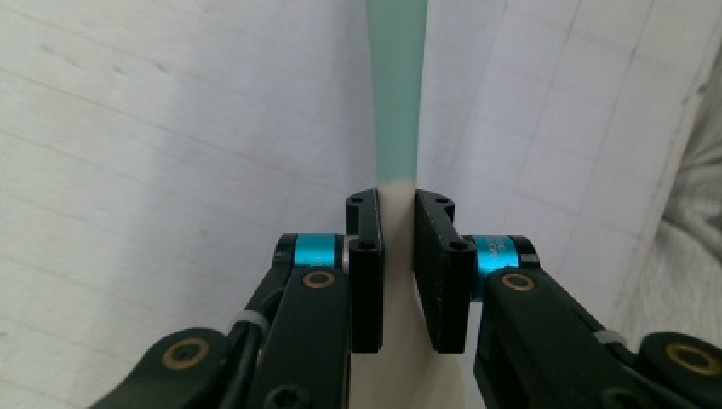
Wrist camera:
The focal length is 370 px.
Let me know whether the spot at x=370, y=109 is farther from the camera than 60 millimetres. Yes.
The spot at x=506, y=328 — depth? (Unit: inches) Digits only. 2.4
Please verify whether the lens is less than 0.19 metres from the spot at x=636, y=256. Yes.
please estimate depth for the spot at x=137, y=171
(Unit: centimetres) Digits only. 12.5
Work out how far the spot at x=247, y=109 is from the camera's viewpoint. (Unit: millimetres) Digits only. 126
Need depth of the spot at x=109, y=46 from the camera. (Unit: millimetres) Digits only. 125
